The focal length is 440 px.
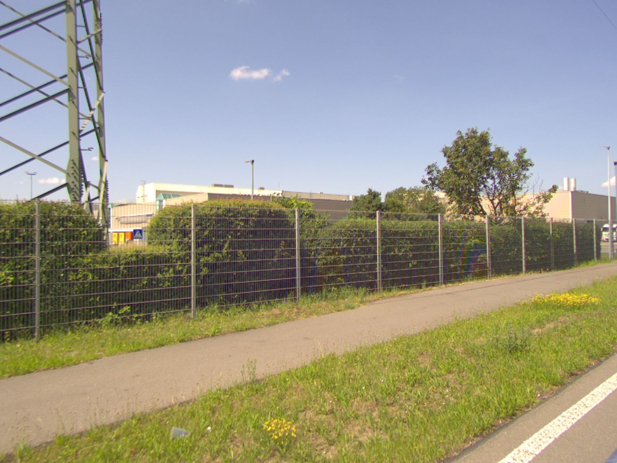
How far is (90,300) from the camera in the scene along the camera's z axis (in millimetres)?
7358

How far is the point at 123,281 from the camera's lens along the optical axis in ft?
25.8

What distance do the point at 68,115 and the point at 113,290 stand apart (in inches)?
171

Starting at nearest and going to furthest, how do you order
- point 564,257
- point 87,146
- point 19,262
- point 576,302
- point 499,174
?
point 19,262 < point 576,302 < point 87,146 < point 499,174 < point 564,257

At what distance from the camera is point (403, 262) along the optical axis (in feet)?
40.7

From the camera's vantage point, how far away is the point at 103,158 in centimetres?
1263

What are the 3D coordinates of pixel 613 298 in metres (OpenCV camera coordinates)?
(6.08, 1.29, 9.40)

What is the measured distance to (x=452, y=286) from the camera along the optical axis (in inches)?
457

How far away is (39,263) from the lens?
6.38m

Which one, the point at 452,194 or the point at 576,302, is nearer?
the point at 576,302

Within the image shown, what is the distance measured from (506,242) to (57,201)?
14231 millimetres

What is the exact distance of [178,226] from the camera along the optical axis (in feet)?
27.6

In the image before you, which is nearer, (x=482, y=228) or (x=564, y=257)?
(x=482, y=228)

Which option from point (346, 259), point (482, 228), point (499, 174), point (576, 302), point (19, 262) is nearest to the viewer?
point (19, 262)

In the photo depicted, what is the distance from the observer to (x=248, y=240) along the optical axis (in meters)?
9.25

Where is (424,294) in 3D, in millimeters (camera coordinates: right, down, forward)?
(2650, 1391, 10489)

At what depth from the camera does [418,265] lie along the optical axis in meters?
12.9

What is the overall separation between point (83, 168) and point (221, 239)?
3842 millimetres

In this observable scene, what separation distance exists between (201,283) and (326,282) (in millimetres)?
3247

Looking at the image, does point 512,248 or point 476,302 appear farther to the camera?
point 512,248

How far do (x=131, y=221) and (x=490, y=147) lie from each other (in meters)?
14.8

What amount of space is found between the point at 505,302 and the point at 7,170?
12992mm

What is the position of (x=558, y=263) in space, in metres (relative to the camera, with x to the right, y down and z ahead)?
(10.35, 1.28, 19.33)
